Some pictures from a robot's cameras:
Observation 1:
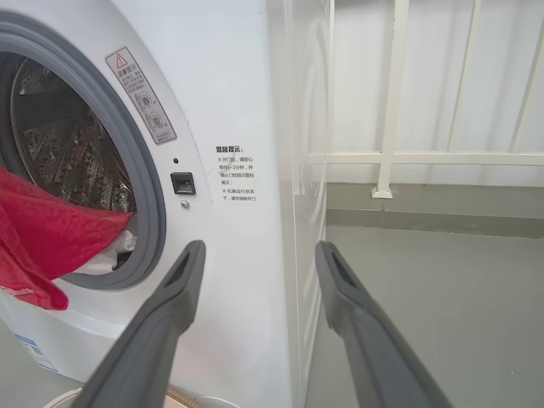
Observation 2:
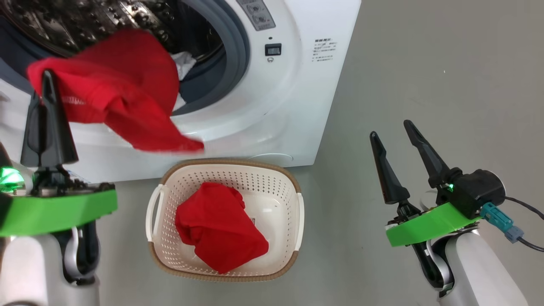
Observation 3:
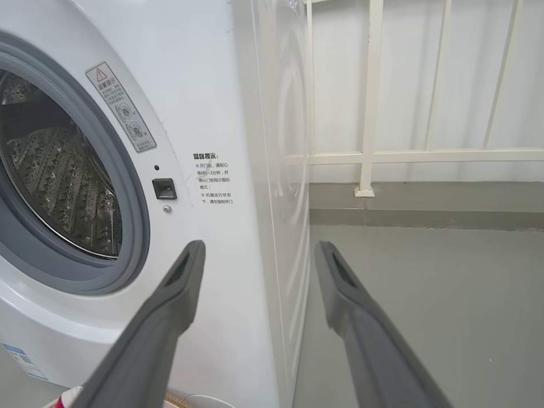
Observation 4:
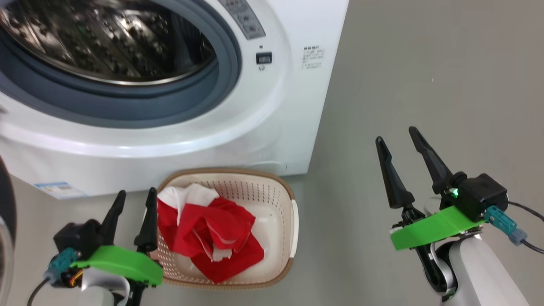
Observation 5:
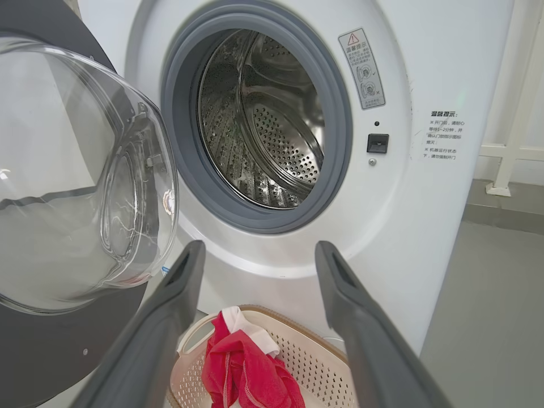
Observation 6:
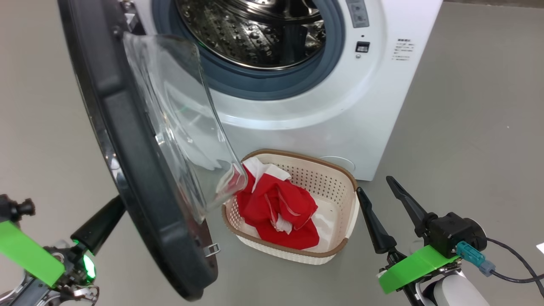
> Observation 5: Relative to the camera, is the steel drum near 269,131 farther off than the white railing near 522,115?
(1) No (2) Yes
(1)
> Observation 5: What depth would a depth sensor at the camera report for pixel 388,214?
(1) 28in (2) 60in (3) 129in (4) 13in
(4)
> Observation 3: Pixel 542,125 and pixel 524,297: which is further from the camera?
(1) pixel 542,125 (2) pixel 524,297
(1)
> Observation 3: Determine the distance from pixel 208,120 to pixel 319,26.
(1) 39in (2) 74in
(1)
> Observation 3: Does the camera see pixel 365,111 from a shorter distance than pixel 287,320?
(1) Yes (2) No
(2)
